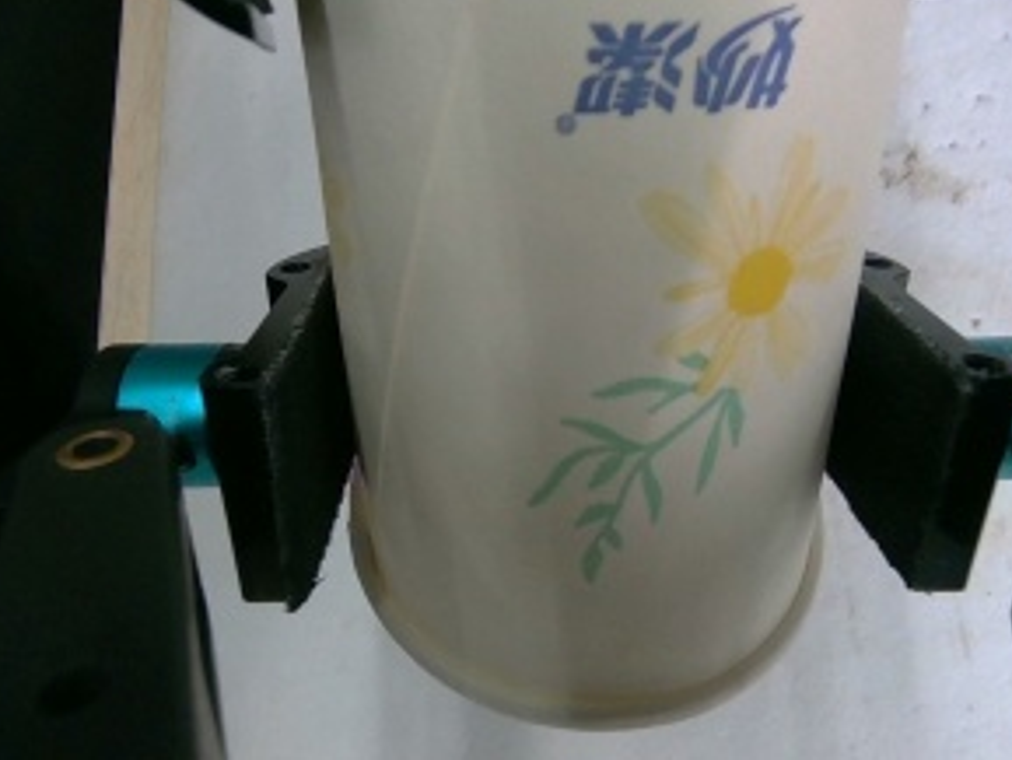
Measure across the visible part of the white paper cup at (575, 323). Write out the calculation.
True size ≈ 5.5 cm
Edges: (341, 323), (849, 323)
Size in pixels = 849 − 341 = 508 px
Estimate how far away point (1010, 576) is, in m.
0.16
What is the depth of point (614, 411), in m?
0.07
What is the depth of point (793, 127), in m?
0.07
